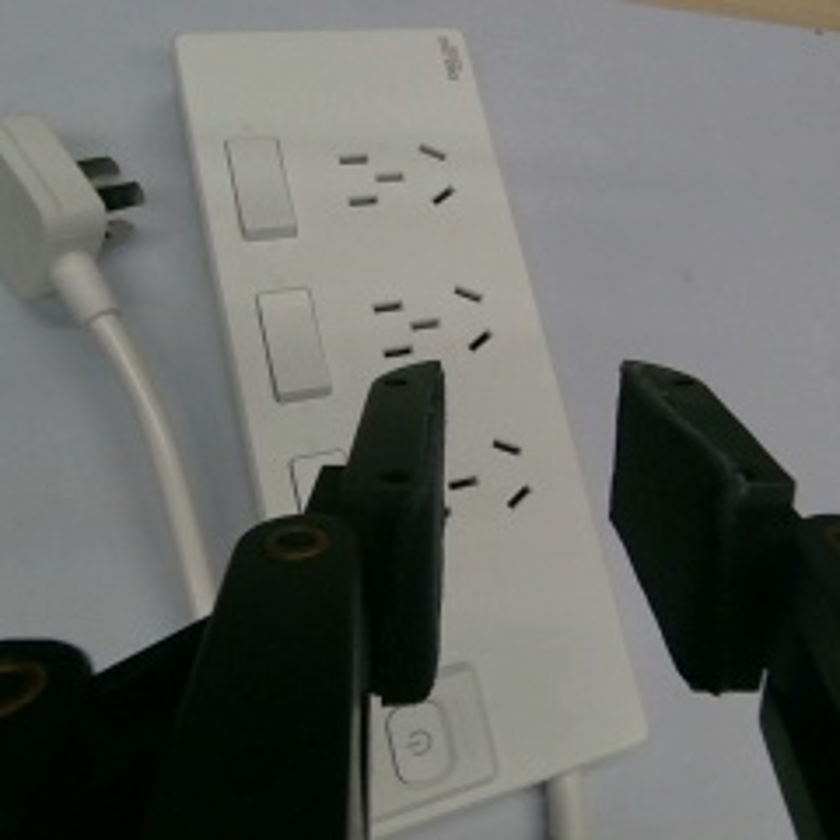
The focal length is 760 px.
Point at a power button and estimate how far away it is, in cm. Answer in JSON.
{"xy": [414, 722], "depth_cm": 17.9}
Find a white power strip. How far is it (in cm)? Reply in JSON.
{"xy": [369, 267], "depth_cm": 20.3}
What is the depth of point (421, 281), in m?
0.206
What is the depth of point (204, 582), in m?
0.182
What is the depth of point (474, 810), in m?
0.204
